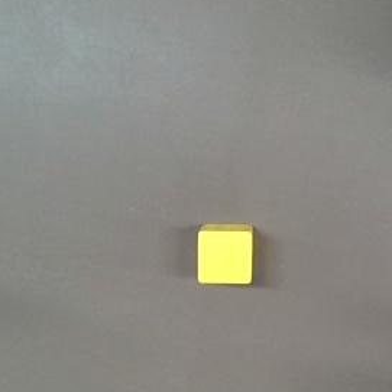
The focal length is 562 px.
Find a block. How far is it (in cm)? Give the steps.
Pixel: (223, 256)
Endpoints: (226, 224), (226, 285)
Size in the image = 285 - 224 = 61 px
True size: about 5.6 cm
Distance from the camera = focal length * true size / size in the image = 562 * 5.6 / 61 = 51.6 cm
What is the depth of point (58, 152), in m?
0.555
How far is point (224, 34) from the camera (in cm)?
53.0
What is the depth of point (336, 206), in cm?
55.3
